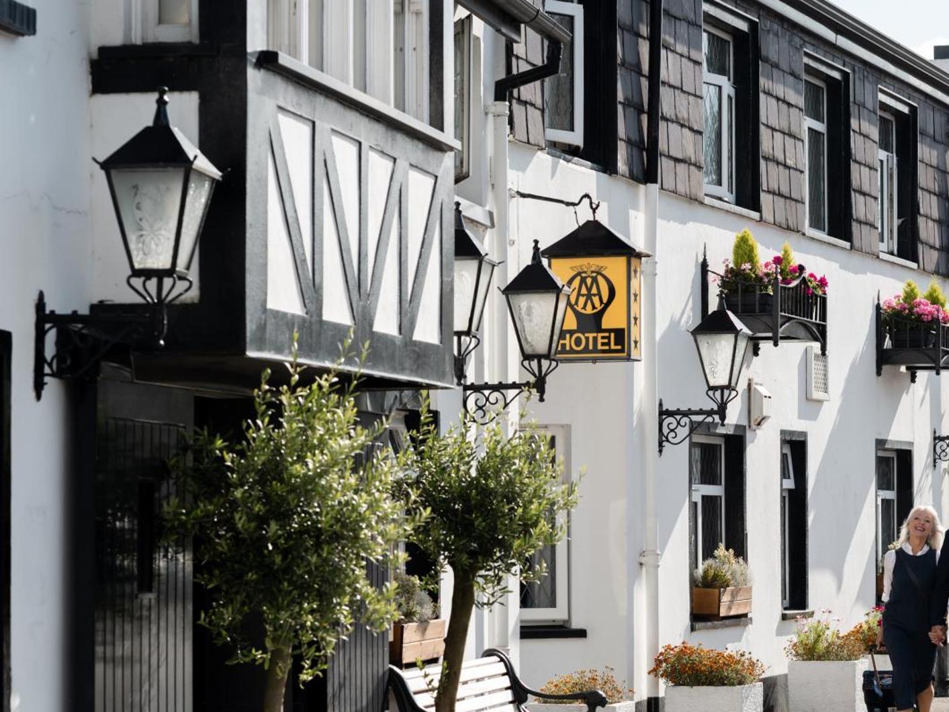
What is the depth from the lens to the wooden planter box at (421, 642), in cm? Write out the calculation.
Edges: (389, 644), (444, 643)
Physical size across the view: about 30.4 cm
Apparent size = sqrt((444 - 389)^2 + (644 - 643)^2) = 55 px
Focal length: about 2080 px
Depth = focal length * physical size / apparent size = 2080 * 30.4 / 55 = 1149.7 cm
